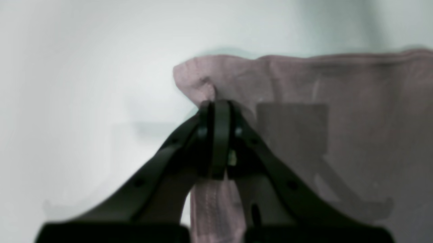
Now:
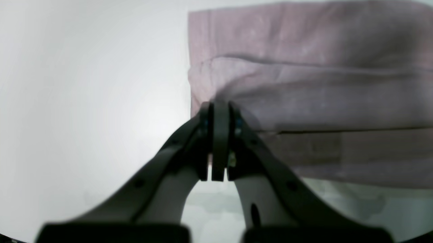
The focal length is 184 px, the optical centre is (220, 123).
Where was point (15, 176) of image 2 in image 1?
out of view
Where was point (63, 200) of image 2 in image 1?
out of view
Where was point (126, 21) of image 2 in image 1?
out of view
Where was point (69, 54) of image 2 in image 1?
out of view
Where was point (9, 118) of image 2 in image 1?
out of view
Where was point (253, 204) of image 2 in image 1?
on the gripper
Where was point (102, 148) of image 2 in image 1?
out of view
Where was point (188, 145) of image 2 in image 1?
on the gripper
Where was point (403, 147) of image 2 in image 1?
out of view
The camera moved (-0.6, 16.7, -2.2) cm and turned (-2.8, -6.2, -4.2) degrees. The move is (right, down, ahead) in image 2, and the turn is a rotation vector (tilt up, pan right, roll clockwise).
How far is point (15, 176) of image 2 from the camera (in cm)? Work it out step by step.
Same point in image 1: out of view, so can't triangulate
Estimated depth ≈ 19.6 cm
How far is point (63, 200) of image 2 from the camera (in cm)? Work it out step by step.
Same point in image 1: out of view, so can't triangulate
Estimated depth ≈ 19.5 cm
